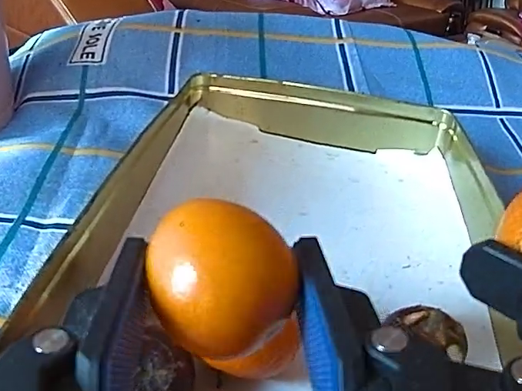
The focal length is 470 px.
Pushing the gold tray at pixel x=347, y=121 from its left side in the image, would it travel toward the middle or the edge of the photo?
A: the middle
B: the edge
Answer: B: the edge
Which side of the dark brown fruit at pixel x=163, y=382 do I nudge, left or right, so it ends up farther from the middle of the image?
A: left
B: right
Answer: B: right
